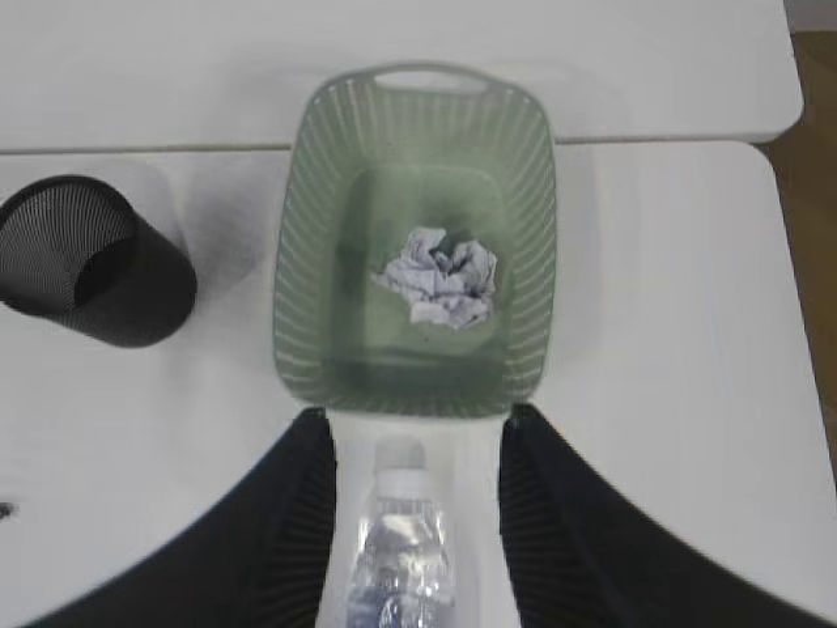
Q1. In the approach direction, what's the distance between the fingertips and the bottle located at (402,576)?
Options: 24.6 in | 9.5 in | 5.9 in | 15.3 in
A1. 5.9 in

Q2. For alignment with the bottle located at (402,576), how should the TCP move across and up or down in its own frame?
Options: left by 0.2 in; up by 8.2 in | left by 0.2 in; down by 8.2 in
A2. left by 0.2 in; down by 8.2 in

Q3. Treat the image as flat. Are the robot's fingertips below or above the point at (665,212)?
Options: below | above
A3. below

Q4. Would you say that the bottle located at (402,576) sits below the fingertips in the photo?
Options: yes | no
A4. yes

